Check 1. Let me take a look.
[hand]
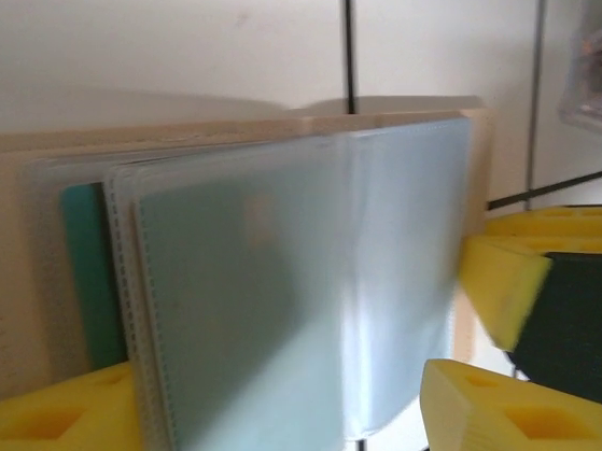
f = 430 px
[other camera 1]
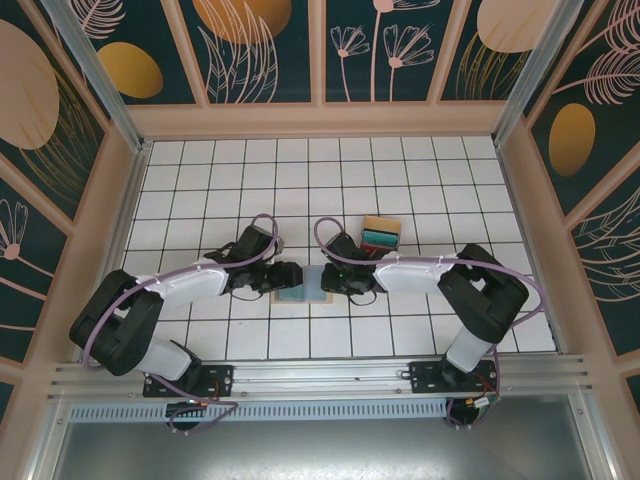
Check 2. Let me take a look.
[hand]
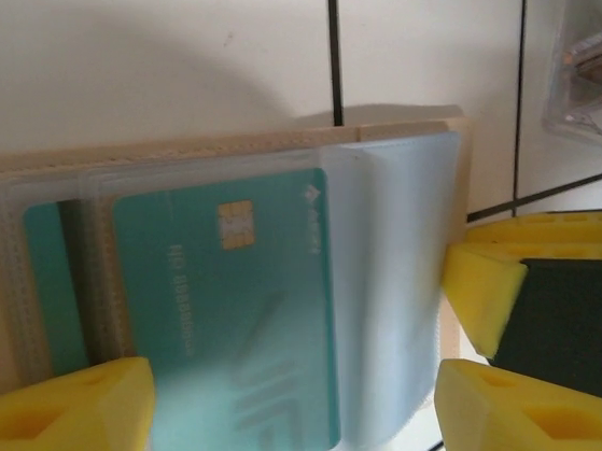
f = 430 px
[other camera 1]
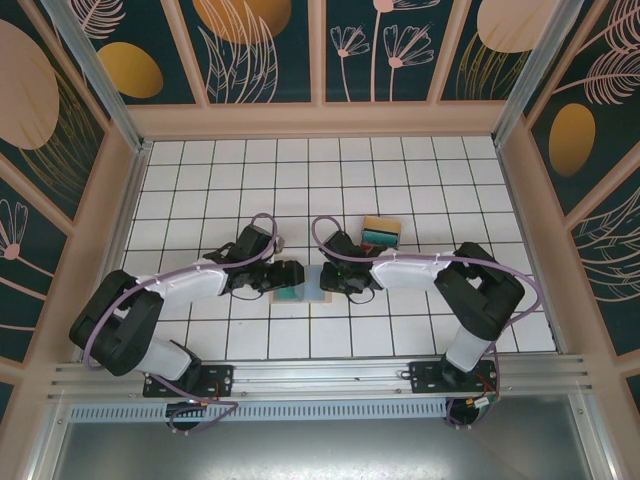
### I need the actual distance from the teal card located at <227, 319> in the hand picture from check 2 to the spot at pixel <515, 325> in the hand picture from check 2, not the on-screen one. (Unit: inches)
3.3 in

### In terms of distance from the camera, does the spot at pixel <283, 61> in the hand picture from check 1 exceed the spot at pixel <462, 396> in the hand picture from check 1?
yes

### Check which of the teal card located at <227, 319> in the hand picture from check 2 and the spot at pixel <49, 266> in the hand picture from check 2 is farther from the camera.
the teal card located at <227, 319> in the hand picture from check 2

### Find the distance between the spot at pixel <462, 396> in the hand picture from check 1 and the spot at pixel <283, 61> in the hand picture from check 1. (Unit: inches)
3.4 in

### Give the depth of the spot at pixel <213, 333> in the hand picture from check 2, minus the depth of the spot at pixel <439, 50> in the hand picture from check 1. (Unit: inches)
-1.4 in

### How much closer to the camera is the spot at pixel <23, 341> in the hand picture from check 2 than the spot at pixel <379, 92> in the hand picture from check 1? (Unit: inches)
1.8 in

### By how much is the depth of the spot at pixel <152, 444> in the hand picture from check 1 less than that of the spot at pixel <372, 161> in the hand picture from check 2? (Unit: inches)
1.7 in

